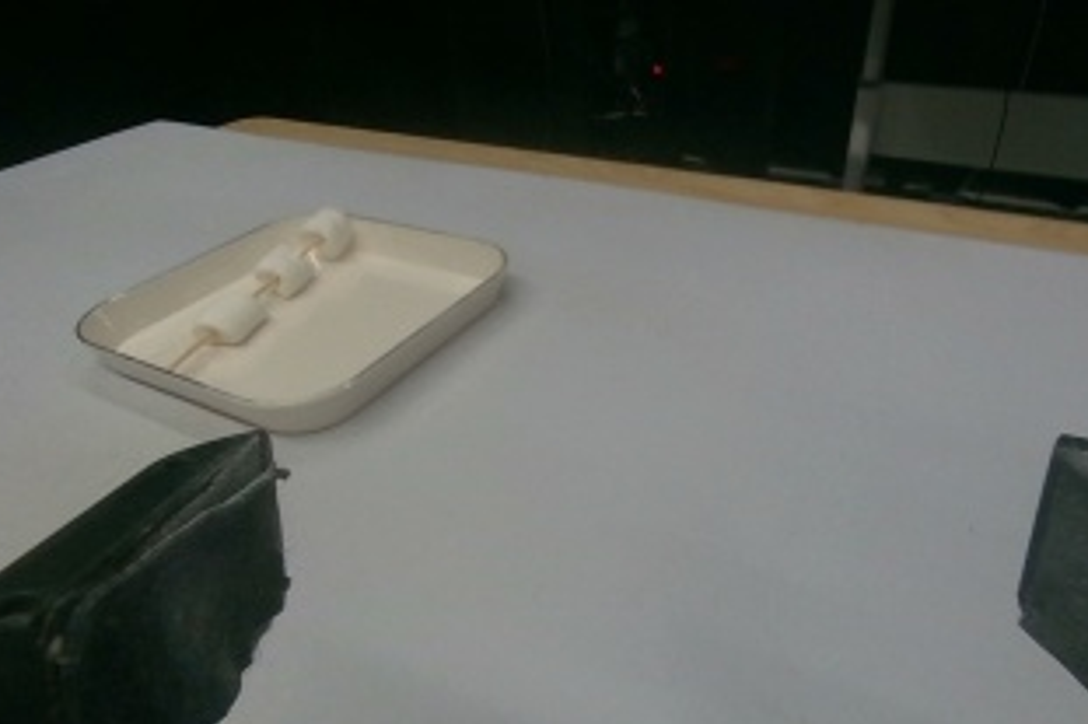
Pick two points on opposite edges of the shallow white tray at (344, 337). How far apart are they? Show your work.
True size ≈ 15.5 cm
Opposite edges: (165, 387), (475, 242)
Size in the image = √((475 - 165)² + (387 - 242)²) = 342 px
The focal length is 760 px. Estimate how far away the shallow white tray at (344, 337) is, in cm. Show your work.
Depth = focal length × true size / size in the image = 760 × 15.5 / 342 = 34.4 cm
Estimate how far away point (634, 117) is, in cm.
190.2
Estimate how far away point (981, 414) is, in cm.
27.1
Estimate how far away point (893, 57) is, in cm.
153.4
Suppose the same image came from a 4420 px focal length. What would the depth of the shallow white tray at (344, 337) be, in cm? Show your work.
Depth = focal length × true size / size in the image = 4420 × 15.5 / 342 = 200.3 cm
